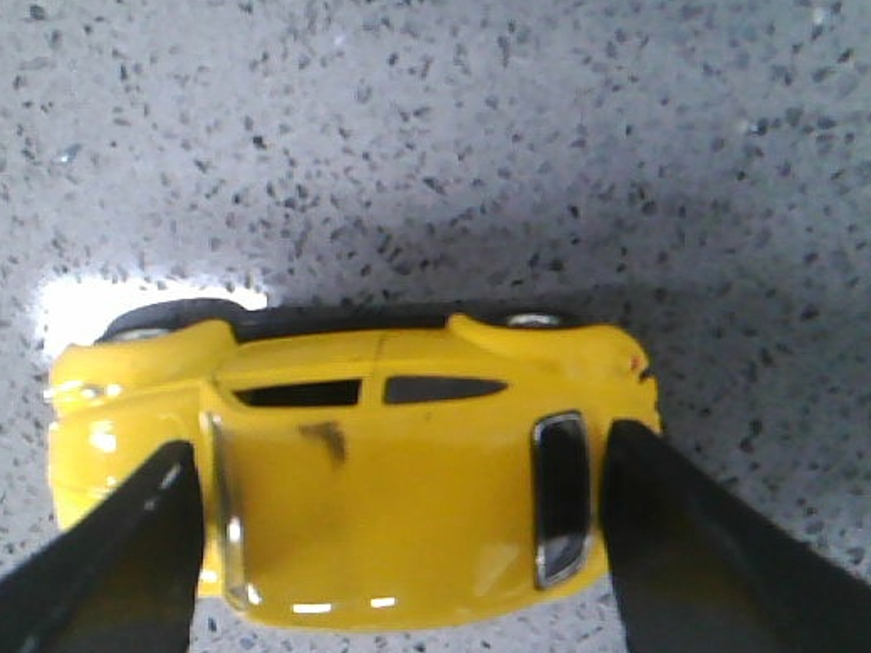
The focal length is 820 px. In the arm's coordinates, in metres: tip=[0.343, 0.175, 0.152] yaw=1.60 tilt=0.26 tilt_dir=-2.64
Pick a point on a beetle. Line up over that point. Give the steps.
Beetle: at (385, 472)
Spot straight below the gripper: (415, 494)
Error right in the image ≈ -0.004 m
Error up in the image ≈ 0.004 m
Image right, in the arm's axes = (cos(yaw), sin(yaw)) = (cos(1.60), sin(1.60)) = (-0.029, 1.000)
Image up, in the arm's axes = (-sin(yaw), cos(yaw)) = (-1.000, -0.029)
Move = error right × image right + error up × image up = -0.004 × (-0.029, 1.000) + 0.004 × (-1.000, -0.029) = (-0.004, -0.004) m
Goal = tip + move = (0.343, 0.175) + (-0.004, -0.004) = (0.339, 0.171) m
Length of the move = √((-0.004)² + (-0.004)²) = 0.006 m
Lined up to begin with (within 0.02 m)? 0.006 < 0.02, so yes
